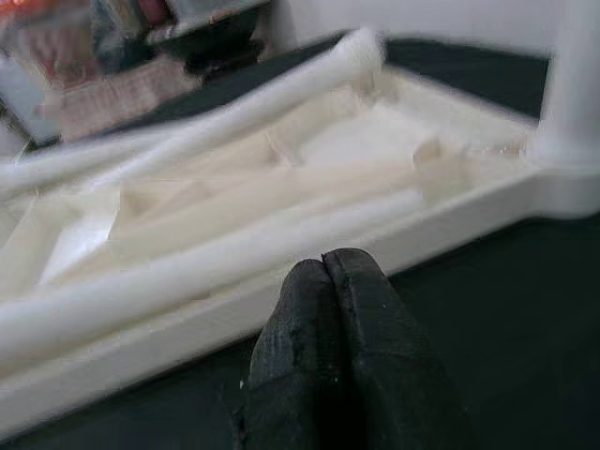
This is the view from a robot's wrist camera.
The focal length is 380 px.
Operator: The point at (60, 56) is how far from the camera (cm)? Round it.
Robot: 119 cm.
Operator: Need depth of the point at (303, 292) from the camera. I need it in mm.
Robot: Somewhere near 76 mm.
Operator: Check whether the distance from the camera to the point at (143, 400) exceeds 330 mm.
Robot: no
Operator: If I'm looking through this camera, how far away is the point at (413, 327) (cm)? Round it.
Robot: It's about 7 cm away.
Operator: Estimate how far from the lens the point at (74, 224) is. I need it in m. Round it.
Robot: About 0.39 m from the camera.
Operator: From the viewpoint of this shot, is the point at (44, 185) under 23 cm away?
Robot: no
